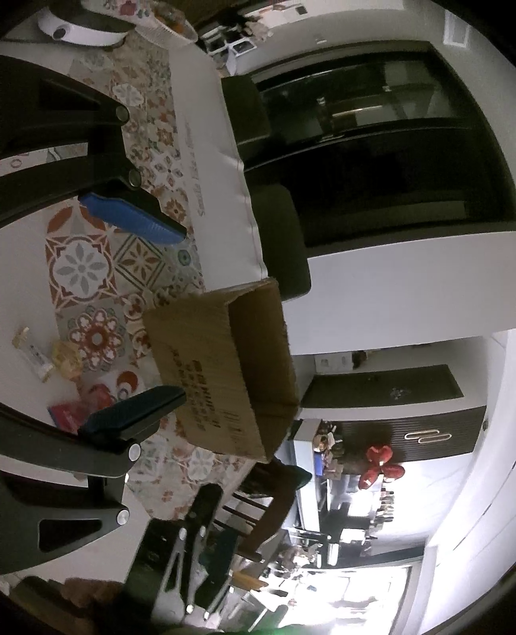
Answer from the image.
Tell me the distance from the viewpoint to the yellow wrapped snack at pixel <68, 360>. approx. 8.2 inches
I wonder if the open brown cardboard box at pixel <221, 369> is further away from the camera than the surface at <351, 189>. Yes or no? no
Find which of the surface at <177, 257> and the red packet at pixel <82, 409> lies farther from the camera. the surface at <177, 257>
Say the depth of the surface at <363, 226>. approx. 50.9 inches
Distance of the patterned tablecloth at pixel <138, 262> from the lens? approx. 12.9 inches
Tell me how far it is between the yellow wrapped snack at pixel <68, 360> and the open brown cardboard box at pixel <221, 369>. approx. 6.9 inches
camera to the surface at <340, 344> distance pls approx. 55.3 inches
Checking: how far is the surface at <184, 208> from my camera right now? approx. 16.7 inches
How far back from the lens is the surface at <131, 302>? approx. 12.3 inches
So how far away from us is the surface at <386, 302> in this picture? approx. 47.8 inches
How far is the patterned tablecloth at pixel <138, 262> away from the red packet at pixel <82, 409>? approx. 8.5 inches
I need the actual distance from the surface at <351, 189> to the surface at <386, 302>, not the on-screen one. approx. 28.8 inches
